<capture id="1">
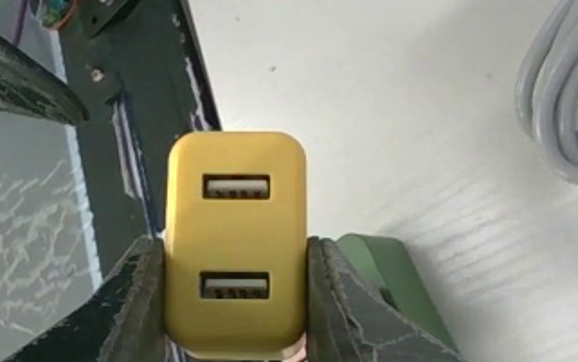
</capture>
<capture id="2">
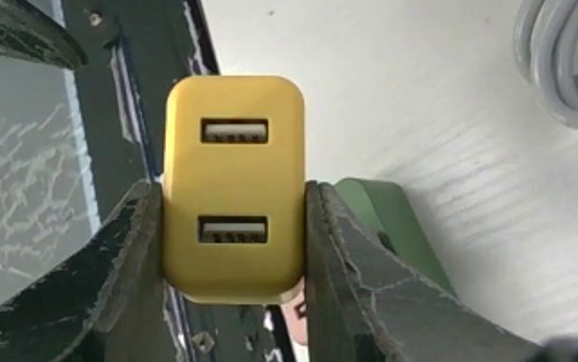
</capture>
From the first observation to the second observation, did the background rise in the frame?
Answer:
yes
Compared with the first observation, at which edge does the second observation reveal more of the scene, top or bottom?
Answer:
bottom
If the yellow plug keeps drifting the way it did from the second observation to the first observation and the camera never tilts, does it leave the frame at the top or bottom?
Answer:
bottom
